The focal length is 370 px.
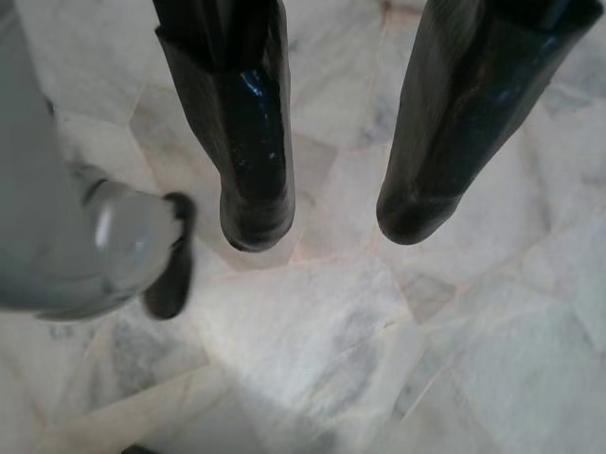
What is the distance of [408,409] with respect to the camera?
2.012ft

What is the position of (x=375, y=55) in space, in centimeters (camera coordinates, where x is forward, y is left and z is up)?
(65.2, -12.3, 31.1)

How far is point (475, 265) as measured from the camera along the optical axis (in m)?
0.655

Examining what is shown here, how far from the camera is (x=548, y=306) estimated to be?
0.669m

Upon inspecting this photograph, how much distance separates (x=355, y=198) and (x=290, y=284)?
7.07 inches

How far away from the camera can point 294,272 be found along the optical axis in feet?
1.977

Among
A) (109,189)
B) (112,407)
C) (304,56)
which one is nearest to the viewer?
(109,189)

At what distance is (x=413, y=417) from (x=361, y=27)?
2.211 ft

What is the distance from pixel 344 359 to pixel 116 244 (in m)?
0.447

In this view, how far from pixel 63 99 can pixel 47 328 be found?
349 millimetres

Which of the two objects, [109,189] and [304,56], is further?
[304,56]

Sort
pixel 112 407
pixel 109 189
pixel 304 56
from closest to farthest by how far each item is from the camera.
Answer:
pixel 109 189 < pixel 112 407 < pixel 304 56

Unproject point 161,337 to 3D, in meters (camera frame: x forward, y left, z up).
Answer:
(0.564, 0.219, -0.161)

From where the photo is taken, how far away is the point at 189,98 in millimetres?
59

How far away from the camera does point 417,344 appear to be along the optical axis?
62.5cm

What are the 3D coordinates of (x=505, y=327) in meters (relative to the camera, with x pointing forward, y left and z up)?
(0.652, -0.351, -0.170)

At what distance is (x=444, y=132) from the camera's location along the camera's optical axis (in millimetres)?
61

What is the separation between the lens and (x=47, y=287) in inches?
7.27

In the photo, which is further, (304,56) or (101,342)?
(304,56)

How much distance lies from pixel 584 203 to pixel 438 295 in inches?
13.79

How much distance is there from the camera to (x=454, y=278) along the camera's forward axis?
646 millimetres

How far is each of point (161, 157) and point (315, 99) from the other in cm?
26.9

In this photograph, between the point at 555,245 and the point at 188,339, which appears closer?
the point at 188,339
